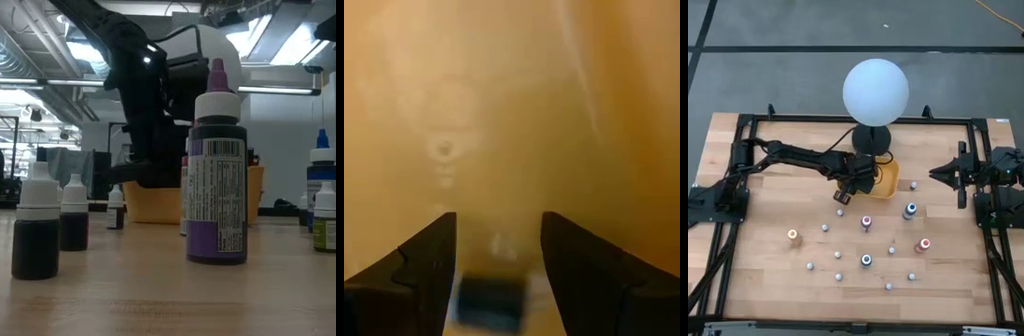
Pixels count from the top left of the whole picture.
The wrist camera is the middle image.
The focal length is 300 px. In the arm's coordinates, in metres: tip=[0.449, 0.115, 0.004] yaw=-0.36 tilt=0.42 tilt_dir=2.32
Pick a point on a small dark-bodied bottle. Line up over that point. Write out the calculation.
Small dark-bodied bottle: pixel (490, 300)
Going straight down, the gripper lands at: (503, 222)
Gap right in the picture ~ -0.004 m
Gap up in the picture ~ -0.030 m
Picture right, in the arm's axes = (cos(yaw), sin(yaw)) = (cos(-0.36), sin(-0.36)) = (0.936, -0.352)
Picture up, in the arm's axes = (-sin(yaw), cos(yaw)) = (0.352, 0.936)
Move = gap right * picture right + gap up * picture up = -0.004 * (0.936, -0.352) + (-0.030) * (0.352, 0.936) = (-0.014, -0.027) m
Goal = tip + move = (0.449, 0.115) + (-0.014, -0.027) = (0.435, 0.088) m
Length of the move = sqrt((-0.014)**2 + (-0.027)**2) = 0.030 m
Already lined up (within 0.02 m)? 0.030 >= 0.02, so no
